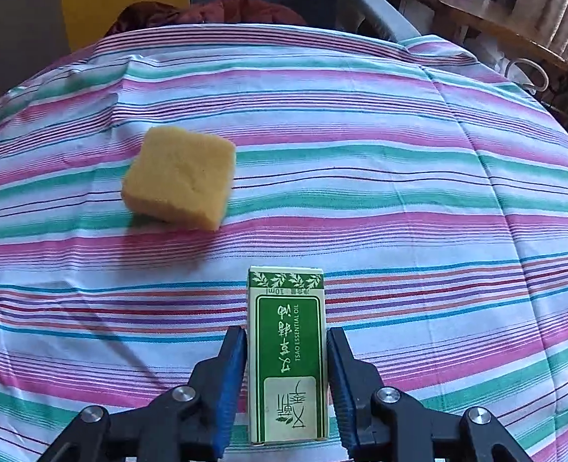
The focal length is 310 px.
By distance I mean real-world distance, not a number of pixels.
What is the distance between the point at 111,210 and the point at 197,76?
0.165 m

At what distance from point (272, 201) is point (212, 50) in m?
0.219

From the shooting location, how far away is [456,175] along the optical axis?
219mm

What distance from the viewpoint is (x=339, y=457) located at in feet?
0.393

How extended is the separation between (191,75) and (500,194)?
30.7 centimetres

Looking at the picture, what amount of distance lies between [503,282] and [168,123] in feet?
0.942

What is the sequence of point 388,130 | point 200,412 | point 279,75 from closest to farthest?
point 200,412, point 388,130, point 279,75

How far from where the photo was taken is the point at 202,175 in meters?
0.168

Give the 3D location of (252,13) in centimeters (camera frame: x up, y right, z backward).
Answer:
(43.2, -6.1, -49.9)

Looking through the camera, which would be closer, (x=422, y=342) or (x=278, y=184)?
(x=422, y=342)

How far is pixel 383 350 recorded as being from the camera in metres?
0.151

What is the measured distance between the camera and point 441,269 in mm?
177

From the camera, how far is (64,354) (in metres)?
0.139

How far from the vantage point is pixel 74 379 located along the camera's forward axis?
0.433 ft

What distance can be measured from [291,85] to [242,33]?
12.3cm

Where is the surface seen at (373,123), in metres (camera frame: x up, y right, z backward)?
(0.092, 0.076, -0.244)

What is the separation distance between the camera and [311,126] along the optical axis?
0.237 m

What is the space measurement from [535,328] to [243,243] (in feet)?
0.687

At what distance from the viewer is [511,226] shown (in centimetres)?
19.7

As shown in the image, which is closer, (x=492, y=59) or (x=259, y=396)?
(x=259, y=396)

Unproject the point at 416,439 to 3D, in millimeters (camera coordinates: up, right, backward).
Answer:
(-50, 32, -57)

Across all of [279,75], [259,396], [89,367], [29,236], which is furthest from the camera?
[279,75]

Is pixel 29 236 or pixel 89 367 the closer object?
pixel 89 367
